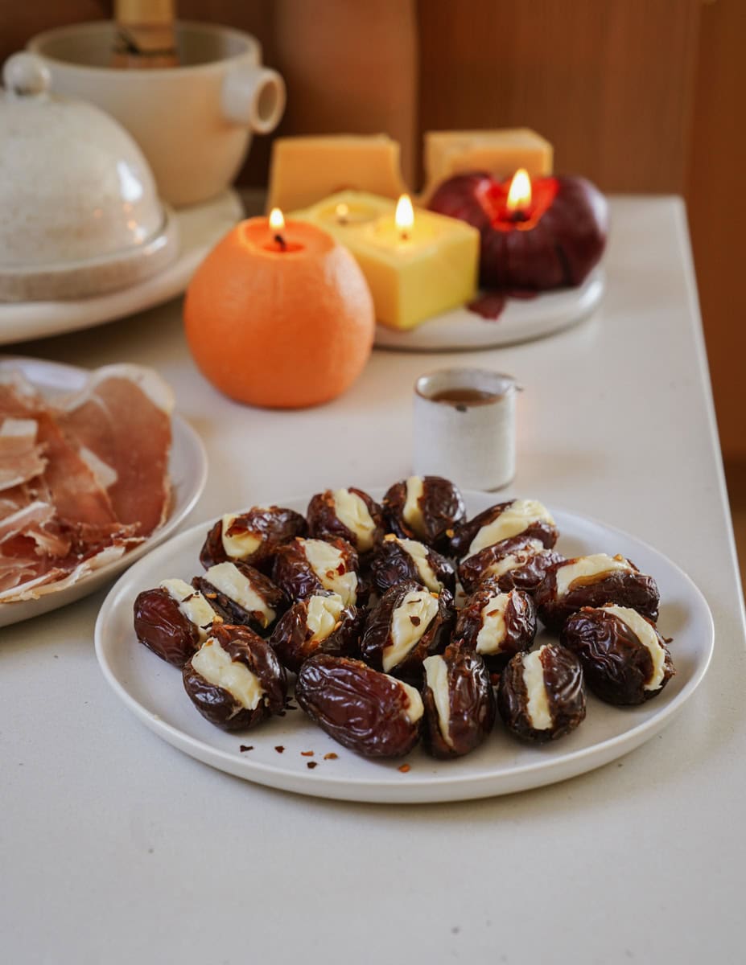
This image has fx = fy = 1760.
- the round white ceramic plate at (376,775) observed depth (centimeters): 60
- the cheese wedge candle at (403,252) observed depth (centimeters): 88
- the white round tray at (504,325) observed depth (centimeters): 89
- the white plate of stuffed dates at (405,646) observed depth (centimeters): 63
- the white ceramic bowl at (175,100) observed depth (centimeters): 93
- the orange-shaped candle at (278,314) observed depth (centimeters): 80
